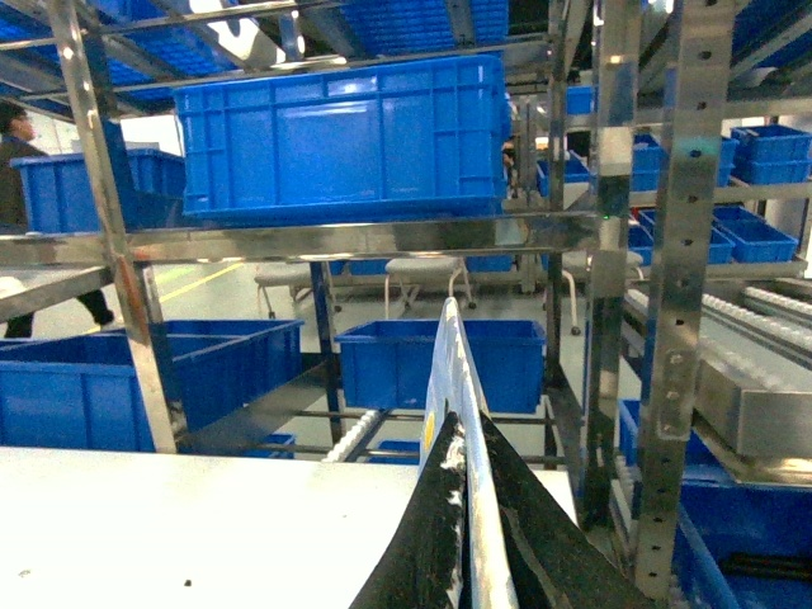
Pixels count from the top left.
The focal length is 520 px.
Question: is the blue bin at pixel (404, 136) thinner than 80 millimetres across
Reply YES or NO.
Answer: NO

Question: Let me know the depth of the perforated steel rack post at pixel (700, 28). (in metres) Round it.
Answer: 0.52 metres

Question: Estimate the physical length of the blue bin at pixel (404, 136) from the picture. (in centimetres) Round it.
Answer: 40 centimetres

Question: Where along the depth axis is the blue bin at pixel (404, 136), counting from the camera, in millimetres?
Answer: 598 millimetres

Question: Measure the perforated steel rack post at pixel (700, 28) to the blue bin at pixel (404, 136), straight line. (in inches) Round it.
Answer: 13 inches

